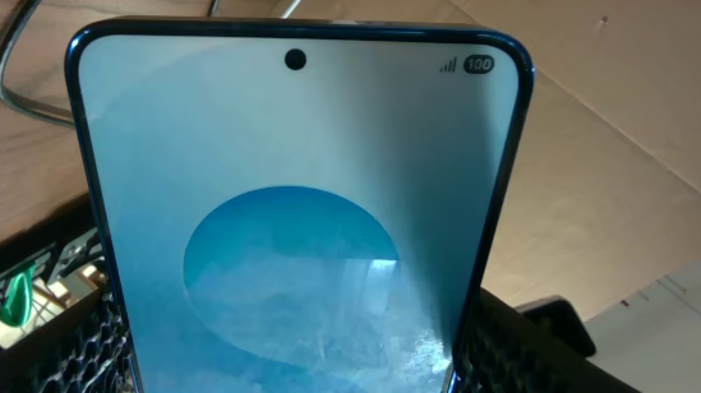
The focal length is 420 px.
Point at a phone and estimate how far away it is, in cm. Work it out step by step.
Location: (299, 143)
Edges: (93, 204), (498, 211)
Size in pixels = √((498 - 93)² + (211 - 204)²) = 405 px
Real size ≈ 7.4 cm
Depth = focal length × real size / size in pixels = 420 × 7.4 / 405 = 7.7 cm
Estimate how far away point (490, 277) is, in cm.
91.1
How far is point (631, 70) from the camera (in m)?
0.707
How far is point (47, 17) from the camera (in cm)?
20.6
